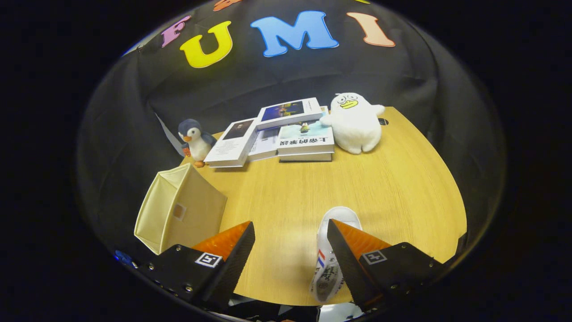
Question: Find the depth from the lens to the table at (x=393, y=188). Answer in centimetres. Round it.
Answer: Close to 30cm.

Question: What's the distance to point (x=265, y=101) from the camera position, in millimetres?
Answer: Somewhere near 707mm.

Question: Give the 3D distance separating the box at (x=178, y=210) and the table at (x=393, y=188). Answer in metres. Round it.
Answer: Around 0.50m, point to point.

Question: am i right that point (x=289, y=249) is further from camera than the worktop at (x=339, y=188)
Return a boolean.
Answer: false

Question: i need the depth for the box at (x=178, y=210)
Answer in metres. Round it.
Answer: It's about 0.23m away.

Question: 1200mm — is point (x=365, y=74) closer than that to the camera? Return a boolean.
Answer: true

